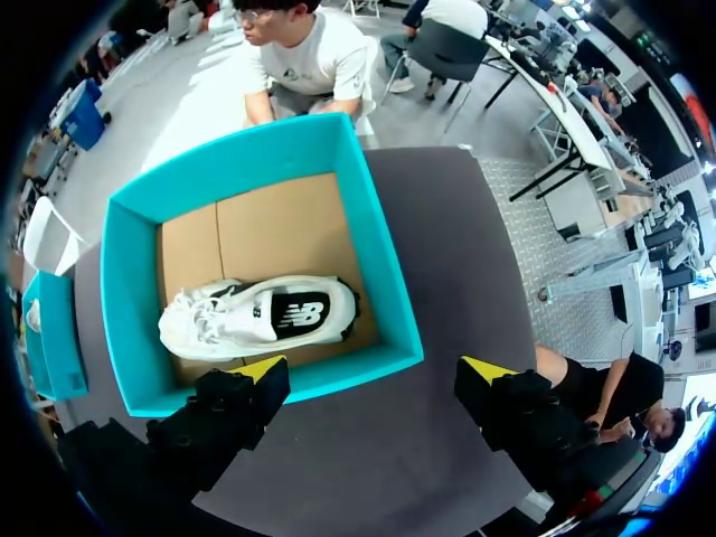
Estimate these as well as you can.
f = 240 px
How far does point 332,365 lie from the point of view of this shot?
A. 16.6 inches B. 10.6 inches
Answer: B.
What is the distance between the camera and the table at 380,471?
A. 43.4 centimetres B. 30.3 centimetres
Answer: B.
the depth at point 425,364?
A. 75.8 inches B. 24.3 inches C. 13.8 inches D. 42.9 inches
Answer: C.
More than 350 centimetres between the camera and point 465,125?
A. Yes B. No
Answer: B.
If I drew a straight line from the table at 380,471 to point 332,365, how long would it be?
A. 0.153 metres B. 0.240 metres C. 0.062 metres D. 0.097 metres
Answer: B.
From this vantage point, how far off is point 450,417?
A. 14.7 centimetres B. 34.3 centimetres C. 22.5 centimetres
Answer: B.
